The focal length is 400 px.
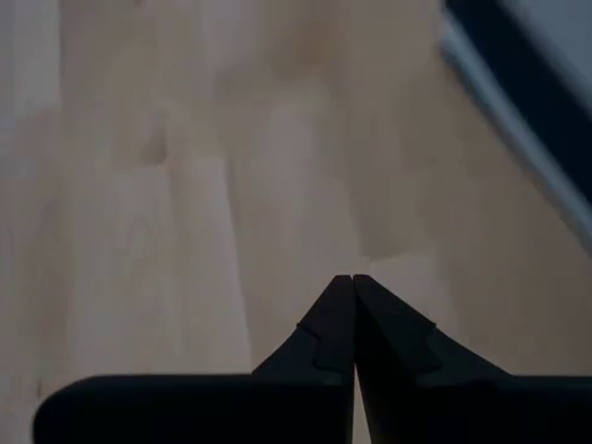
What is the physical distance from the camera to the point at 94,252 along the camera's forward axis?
300 mm

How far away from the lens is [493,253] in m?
0.258

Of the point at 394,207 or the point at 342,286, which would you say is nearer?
the point at 342,286

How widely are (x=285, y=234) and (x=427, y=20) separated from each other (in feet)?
0.672

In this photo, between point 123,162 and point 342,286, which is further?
point 123,162

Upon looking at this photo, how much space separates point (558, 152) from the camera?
0.749ft

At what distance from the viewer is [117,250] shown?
29.7 centimetres

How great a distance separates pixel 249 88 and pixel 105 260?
6.72 inches

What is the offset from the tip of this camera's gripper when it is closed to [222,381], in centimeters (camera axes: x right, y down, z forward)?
(-2.1, -0.5, -7.3)

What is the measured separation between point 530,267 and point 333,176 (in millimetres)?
144

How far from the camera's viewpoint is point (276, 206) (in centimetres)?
28.9

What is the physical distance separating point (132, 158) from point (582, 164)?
0.304 m

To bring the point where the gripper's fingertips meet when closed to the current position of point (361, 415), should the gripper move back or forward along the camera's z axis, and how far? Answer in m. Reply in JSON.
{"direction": "forward", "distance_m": 0.135}

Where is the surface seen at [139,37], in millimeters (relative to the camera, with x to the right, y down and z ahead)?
(-134, -159, 348)

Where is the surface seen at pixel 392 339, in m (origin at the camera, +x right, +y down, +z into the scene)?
(0.017, 0.021, 0.069)

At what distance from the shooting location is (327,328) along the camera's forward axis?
0.073m

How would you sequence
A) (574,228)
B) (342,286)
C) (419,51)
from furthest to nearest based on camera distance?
1. (419,51)
2. (574,228)
3. (342,286)

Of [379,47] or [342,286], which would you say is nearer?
[342,286]

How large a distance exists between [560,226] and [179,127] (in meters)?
0.284

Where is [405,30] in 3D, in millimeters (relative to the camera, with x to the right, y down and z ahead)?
(87, -152, 313)

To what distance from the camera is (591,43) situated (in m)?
0.169

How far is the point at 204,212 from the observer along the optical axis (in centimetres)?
29.5

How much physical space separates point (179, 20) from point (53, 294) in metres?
0.244

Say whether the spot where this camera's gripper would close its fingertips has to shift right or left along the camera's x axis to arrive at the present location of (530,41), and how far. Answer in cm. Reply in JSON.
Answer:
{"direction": "right", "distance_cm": 10.8}

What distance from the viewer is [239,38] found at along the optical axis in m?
0.333

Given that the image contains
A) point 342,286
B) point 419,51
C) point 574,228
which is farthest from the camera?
point 419,51

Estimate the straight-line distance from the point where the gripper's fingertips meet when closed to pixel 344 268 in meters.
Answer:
0.163
